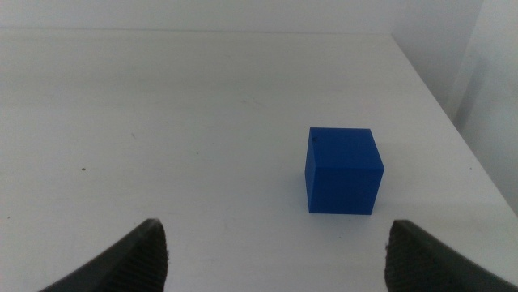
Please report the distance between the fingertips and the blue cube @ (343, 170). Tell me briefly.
16.4 cm.
